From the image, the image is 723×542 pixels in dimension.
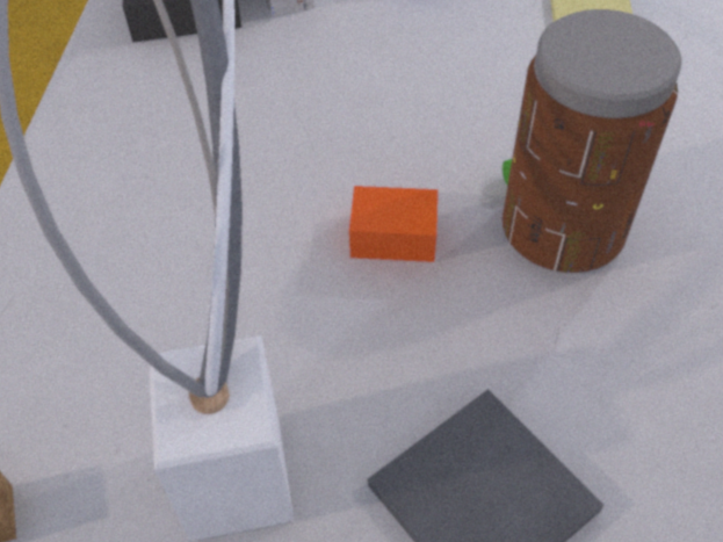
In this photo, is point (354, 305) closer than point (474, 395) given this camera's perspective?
No

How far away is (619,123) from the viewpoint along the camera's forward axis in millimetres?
412

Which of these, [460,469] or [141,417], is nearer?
[460,469]

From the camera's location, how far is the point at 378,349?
479 millimetres

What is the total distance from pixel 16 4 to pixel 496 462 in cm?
206.6

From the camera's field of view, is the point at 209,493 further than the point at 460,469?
No

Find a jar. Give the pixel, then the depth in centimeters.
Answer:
(588,137), 41.7 centimeters

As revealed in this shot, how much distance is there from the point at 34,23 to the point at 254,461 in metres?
1.98

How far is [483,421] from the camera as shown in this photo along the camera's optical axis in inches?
17.35

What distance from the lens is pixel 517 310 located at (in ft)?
1.62

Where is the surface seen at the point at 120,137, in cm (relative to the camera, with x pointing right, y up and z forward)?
(-16.8, 9.3, 58.9)

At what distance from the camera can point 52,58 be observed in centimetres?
197.4

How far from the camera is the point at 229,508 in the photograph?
0.39 metres

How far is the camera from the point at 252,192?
1.820ft

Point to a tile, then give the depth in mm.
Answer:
(483, 484), 420 mm

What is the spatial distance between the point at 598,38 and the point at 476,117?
17.3 centimetres

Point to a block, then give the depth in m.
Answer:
(393, 223), 0.502 m

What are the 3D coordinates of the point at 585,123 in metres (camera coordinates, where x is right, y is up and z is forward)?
(0.110, 0.072, 0.414)

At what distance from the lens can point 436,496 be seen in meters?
0.42

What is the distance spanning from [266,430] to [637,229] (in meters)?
0.29
